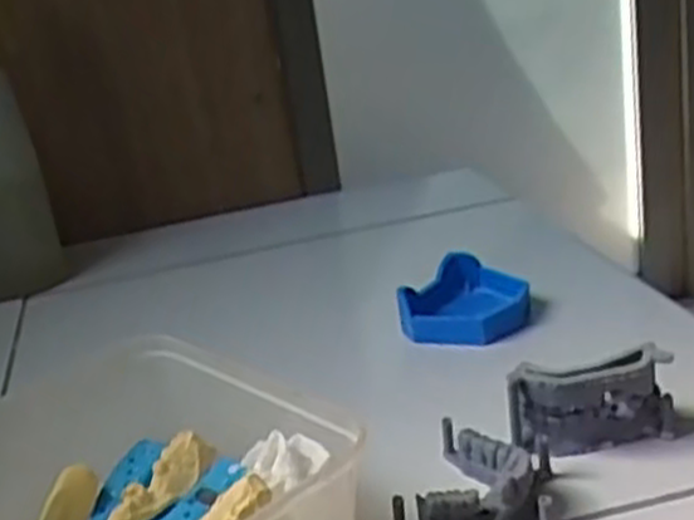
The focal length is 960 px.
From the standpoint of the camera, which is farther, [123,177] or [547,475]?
[123,177]

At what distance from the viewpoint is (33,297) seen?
2.315 feet

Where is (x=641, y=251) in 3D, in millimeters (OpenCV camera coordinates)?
(675, -19, 2254)

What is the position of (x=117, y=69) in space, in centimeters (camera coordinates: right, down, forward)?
(-18.1, -15.0, 74.6)

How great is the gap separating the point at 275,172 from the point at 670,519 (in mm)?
515

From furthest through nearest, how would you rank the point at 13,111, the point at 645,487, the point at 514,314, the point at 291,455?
the point at 13,111 > the point at 514,314 > the point at 645,487 > the point at 291,455

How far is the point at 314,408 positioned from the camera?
37.5 centimetres

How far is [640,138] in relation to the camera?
1.952 meters

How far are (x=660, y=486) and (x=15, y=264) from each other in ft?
1.594

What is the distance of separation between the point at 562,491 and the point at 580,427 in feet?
0.115

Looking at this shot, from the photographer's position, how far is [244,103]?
2.582ft

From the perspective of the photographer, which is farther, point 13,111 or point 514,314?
point 13,111

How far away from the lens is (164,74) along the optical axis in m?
0.753

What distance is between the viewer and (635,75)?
5.601ft

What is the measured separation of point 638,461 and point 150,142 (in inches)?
19.32

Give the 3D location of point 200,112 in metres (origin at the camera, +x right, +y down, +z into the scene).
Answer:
(-0.120, -0.121, 0.779)

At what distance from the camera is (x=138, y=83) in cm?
75.5

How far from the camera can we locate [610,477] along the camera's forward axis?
428 mm

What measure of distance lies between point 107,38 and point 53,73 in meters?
0.052

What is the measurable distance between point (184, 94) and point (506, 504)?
0.480 m

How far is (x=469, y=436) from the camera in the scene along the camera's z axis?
1.429 feet

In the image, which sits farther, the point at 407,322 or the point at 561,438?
the point at 407,322

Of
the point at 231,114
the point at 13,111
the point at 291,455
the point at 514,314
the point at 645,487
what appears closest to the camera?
the point at 291,455
